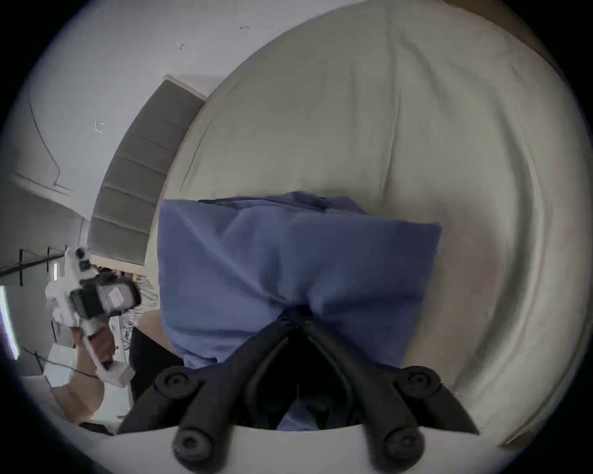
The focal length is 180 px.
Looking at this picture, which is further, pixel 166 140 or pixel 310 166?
pixel 166 140

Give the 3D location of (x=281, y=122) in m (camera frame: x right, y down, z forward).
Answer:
(-0.017, -0.134, 0.177)

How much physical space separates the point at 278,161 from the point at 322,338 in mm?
153

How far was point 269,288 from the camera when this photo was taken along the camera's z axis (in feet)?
0.350

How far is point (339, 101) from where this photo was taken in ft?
0.435

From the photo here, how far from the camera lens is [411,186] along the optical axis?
87mm

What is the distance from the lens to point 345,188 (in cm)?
11.3

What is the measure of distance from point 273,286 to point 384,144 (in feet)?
0.400

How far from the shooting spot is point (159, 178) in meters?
0.717

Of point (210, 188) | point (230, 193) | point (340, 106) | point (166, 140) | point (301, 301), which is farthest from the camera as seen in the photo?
point (166, 140)

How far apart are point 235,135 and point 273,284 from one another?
0.255 metres

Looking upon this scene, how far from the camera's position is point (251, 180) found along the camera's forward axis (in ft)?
0.594

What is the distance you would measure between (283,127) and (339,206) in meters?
0.124

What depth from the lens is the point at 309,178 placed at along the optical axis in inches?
5.24

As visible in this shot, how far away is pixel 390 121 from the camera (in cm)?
10.0

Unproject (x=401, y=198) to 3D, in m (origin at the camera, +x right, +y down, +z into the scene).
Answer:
(0.062, -0.023, 0.091)

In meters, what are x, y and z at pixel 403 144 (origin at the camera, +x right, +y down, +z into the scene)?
(0.072, -0.062, 0.092)

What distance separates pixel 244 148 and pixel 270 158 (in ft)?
0.240

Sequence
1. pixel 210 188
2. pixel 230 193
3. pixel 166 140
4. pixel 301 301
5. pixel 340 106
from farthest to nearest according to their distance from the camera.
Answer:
pixel 166 140 → pixel 210 188 → pixel 230 193 → pixel 340 106 → pixel 301 301

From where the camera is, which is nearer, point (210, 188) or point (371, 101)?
point (371, 101)

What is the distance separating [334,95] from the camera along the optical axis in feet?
0.453

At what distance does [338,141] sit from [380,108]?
48 millimetres

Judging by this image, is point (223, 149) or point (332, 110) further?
point (223, 149)
